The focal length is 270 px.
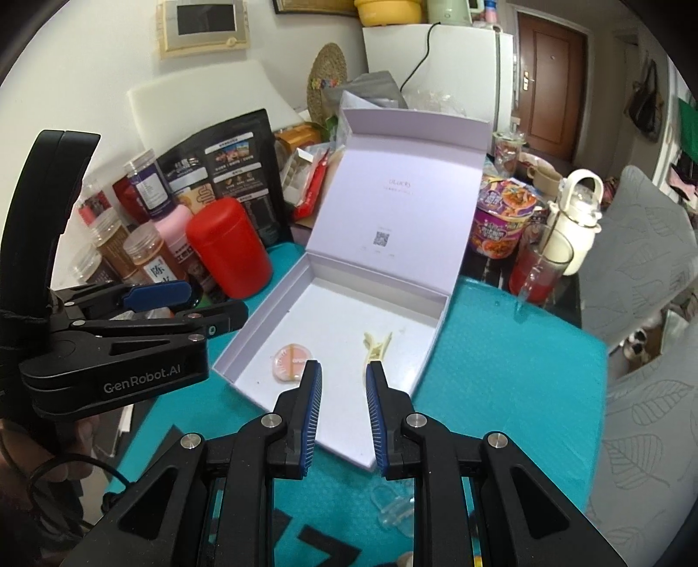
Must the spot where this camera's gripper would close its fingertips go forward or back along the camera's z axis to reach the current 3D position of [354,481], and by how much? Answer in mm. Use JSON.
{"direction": "forward", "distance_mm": 118}

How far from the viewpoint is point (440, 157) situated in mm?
334

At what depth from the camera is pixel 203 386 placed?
0.346 m

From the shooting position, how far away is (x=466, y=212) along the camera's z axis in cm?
31.3

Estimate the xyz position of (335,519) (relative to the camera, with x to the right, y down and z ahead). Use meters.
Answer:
(-0.008, 0.242, 0.220)

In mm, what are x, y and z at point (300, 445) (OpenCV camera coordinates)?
(-12, 42, 68)

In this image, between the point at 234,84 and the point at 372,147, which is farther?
the point at 234,84

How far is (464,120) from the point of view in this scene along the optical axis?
276mm

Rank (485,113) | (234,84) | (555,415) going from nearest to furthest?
1. (555,415)
2. (234,84)
3. (485,113)

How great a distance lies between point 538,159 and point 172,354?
95.3cm

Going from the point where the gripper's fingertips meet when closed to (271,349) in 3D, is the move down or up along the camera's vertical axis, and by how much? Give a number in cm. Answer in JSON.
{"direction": "down", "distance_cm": 3.7}

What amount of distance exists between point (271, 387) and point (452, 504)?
0.322m

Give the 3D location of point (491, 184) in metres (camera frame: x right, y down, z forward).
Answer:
(0.272, -0.208, 0.405)

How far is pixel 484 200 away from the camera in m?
0.376

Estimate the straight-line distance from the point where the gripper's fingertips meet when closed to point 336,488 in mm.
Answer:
210

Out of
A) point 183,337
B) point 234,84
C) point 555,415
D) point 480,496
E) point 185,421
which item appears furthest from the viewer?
point 234,84

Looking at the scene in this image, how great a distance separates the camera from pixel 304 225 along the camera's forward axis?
0.446 metres

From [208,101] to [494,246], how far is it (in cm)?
63.1

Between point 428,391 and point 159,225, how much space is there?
46.8 cm

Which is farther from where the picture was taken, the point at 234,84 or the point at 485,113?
the point at 485,113

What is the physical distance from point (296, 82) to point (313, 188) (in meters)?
0.452

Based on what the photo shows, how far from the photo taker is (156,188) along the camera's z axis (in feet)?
1.067

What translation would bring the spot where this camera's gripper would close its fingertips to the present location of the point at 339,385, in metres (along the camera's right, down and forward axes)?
(-0.006, 0.073, 0.194)

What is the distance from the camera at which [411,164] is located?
1.153 ft

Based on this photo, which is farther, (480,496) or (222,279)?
(222,279)

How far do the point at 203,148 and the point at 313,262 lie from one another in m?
0.274

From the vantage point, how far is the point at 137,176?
0.294 metres
